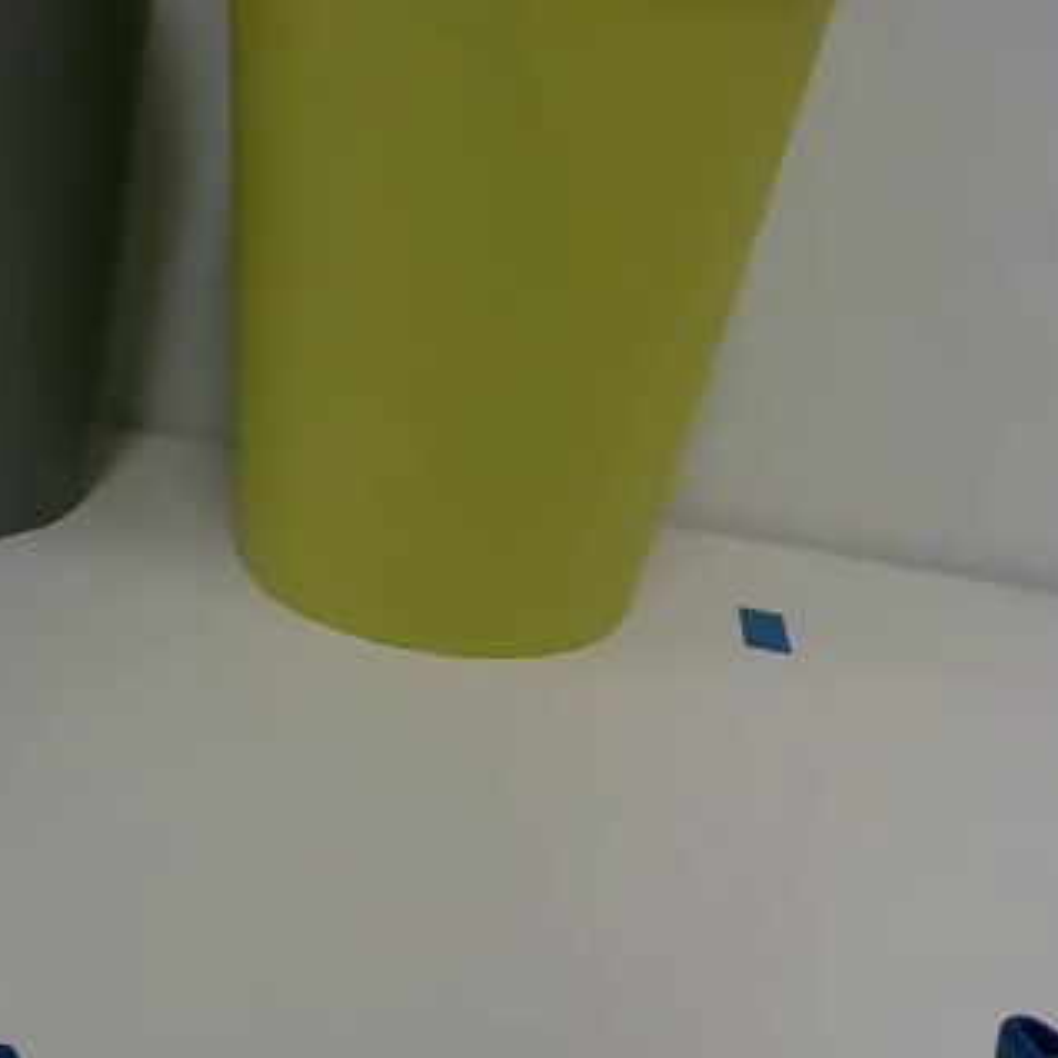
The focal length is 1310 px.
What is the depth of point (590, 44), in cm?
35.0
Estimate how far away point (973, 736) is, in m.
0.477
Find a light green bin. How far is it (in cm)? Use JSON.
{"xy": [490, 241], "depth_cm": 38.2}
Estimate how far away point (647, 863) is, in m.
0.369
